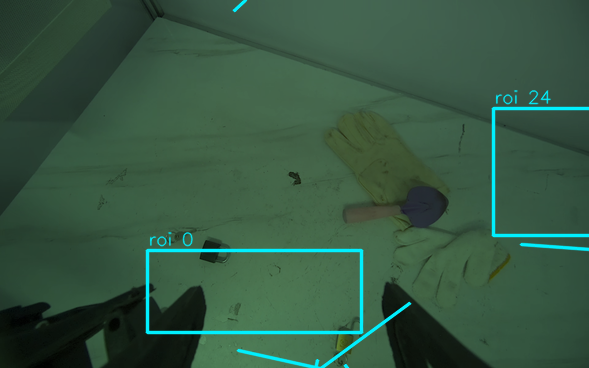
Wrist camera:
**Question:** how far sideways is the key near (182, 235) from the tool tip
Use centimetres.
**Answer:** 20.5 cm left.

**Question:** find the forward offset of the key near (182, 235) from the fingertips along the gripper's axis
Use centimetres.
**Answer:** ~24.8 cm.

